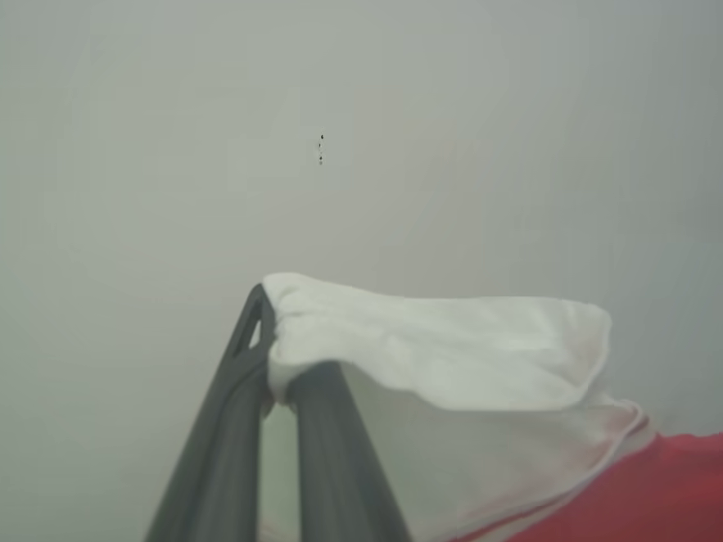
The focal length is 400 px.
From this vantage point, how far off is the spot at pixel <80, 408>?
about 46.5 cm
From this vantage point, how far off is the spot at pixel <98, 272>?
about 45.0 cm
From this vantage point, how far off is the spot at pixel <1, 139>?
about 36.4 cm
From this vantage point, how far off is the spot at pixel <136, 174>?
about 44.3 cm
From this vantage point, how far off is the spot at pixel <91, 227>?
about 44.0 cm
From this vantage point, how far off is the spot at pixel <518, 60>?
about 55.8 cm
